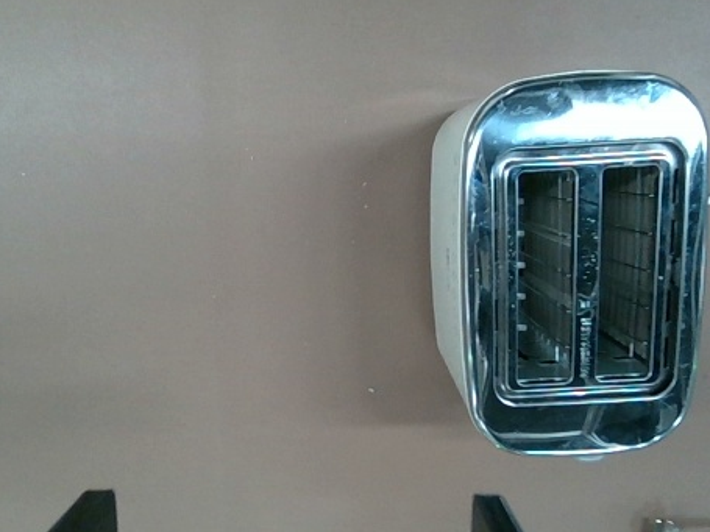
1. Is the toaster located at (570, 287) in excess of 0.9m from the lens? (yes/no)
No.
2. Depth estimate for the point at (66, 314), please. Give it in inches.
Approximately 22.1in.
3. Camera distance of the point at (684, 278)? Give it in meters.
Approximately 0.383m.
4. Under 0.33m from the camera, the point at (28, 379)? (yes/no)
No.
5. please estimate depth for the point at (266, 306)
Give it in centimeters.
Approximately 56.4cm.
